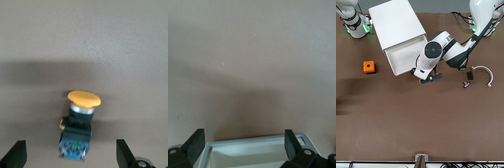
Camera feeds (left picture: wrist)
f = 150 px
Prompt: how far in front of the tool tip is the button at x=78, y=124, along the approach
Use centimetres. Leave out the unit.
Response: 1.6

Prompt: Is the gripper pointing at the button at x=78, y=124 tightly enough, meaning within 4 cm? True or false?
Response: true

